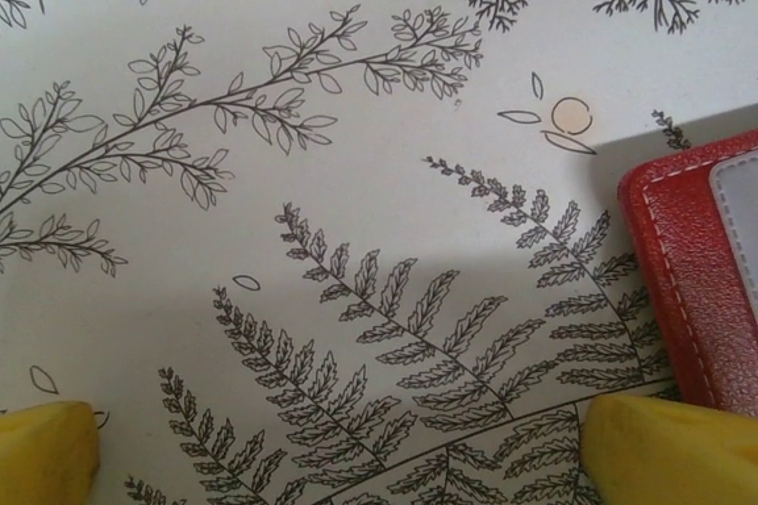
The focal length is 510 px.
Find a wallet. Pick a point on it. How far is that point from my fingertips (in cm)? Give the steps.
Where the fingertips would meet: at (351, 415), depth ≈ 9.4 cm
Wallet: at (688, 204), depth ≈ 8.4 cm
Ahead = object depth - fingertip depth = 8.4 - 9.4 = -1.0 cm
Right of the fingertips ≈ 5.6 cm
Down from the fingertips ≈ -3.8 cm
Straight-line distance = √(ahead² + right² + down²) = √((-1.0)² + 5.6² + (-3.8)²) = 6.8 cm
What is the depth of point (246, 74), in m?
0.098
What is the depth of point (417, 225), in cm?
9.5
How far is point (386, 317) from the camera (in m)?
0.095
